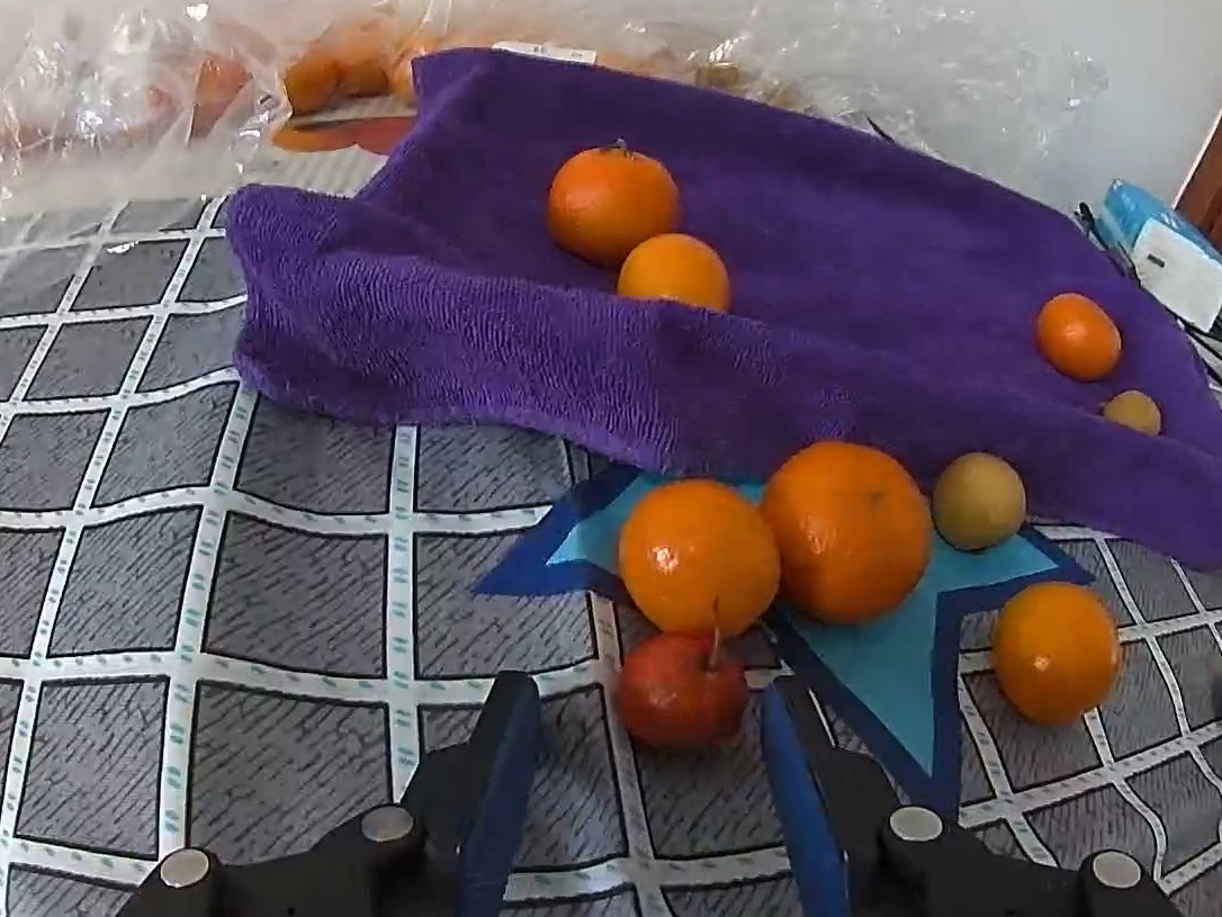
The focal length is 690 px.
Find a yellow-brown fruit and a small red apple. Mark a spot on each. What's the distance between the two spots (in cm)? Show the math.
Yellow-brown fruit: pixel (979, 503), depth ≈ 16.5 cm
Small red apple: pixel (684, 691), depth ≈ 11.6 cm
Offset across the image ≈ 8.6 cm
Depth offset = 16.5 − 11.6 = 4.9 cm
Total distance = √(offset across the image² + depth offset²) = √(8.6² + 4.9²) = 9.9 cm
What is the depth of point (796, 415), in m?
0.161
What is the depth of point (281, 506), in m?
0.136
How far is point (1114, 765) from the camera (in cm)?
14.2
